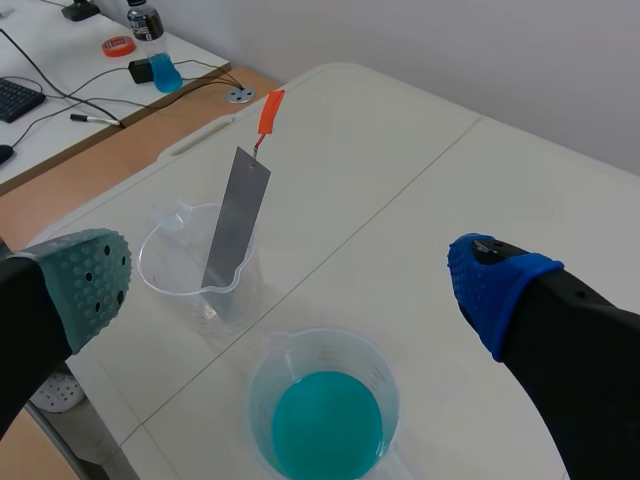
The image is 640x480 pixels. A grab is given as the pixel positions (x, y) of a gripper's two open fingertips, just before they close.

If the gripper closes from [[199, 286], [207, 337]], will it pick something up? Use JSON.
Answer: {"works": true}

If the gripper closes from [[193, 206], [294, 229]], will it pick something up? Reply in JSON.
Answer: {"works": false, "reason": "slips"}

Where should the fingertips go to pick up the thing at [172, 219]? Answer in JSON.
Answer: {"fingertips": [[211, 191], [277, 171]]}

